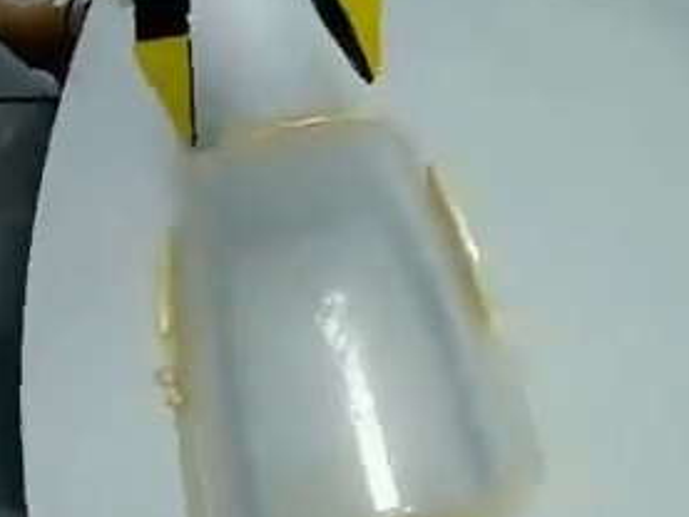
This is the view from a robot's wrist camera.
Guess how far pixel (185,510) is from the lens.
20.4 cm.
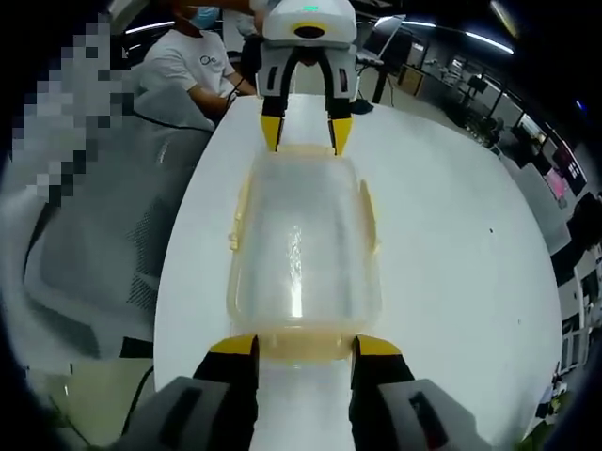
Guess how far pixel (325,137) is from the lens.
35.4 cm.
